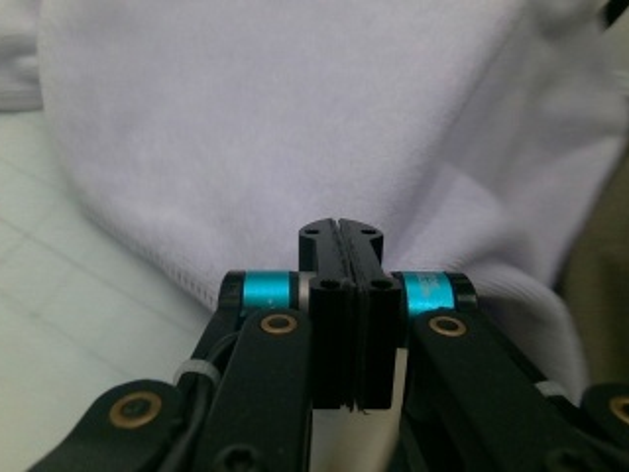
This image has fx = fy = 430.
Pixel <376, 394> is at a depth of 8.1 centimetres.
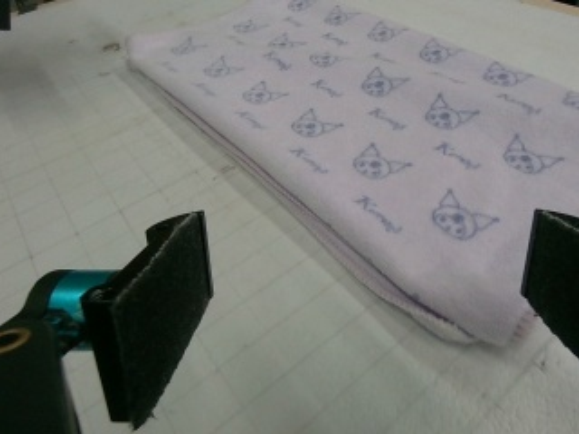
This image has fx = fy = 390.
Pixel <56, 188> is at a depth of 25.3 centimetres.
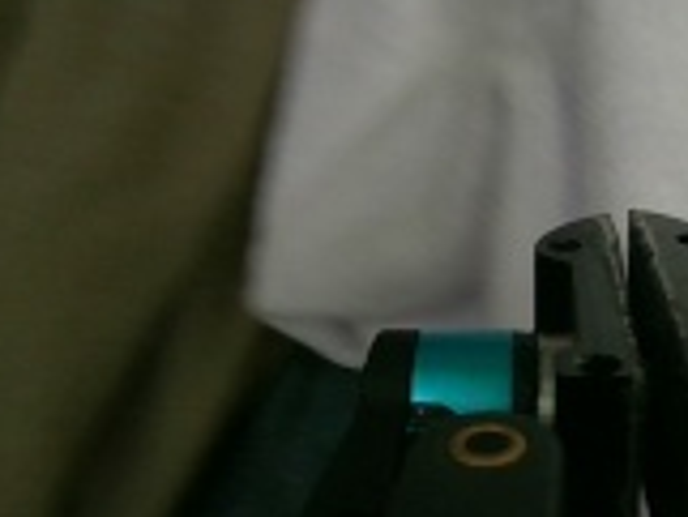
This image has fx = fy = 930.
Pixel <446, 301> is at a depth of 23.0 centimetres.
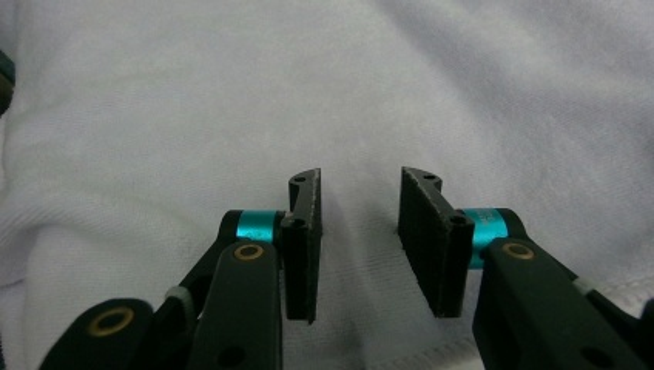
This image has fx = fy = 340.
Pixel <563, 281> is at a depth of 6.1 centimetres.
